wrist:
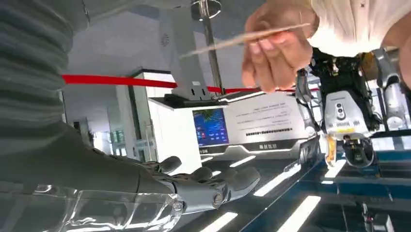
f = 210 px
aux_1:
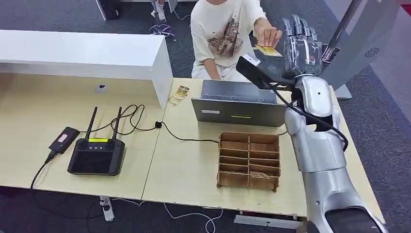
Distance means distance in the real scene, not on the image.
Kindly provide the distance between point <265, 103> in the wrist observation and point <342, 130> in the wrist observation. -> 5.58 m.
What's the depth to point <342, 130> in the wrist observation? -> 1.61 m.
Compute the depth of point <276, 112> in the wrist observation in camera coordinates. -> 7.01 m.
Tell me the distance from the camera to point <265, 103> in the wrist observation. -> 7.08 m.
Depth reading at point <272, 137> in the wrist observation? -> 7.15 m.
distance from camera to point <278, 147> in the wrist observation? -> 7.13 m.
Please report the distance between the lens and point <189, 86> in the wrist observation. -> 1.40 m.
